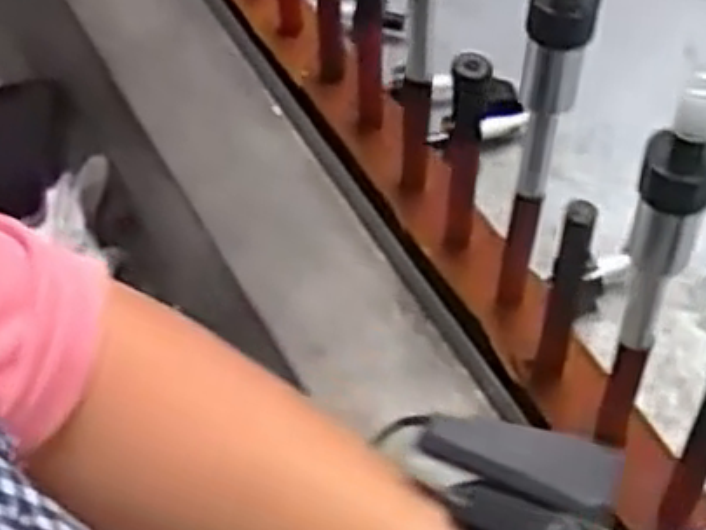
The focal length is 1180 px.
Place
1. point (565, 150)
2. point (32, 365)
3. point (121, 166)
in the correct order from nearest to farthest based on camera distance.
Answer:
point (32, 365) → point (565, 150) → point (121, 166)

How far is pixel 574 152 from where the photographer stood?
0.758m

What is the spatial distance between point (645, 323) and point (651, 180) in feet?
0.347

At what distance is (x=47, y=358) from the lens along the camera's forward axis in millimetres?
390

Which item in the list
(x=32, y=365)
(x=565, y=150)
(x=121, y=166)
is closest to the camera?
(x=32, y=365)

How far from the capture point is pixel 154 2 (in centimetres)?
84.2

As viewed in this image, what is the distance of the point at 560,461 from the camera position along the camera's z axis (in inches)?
15.63

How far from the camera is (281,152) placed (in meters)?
0.766

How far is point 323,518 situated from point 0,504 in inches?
4.91

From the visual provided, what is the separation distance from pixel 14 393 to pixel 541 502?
0.178 metres

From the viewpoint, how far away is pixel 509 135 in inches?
30.34

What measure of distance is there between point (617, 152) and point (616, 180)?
0.026 metres

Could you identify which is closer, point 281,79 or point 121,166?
point 281,79

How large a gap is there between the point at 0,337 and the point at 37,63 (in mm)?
733

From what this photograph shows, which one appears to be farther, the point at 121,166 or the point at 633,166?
the point at 121,166

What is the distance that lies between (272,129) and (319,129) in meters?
0.037

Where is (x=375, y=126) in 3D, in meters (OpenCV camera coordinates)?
(0.015, -0.089, 0.759)

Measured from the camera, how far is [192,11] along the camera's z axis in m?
0.836

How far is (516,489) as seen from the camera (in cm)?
39.9

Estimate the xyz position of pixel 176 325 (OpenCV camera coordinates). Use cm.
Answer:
(-6.4, 2.2, 43.1)

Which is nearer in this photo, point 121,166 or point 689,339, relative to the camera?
point 689,339

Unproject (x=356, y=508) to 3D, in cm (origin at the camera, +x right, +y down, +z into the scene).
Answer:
(0.1, 8.4, 40.5)

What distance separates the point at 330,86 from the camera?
2.485 ft
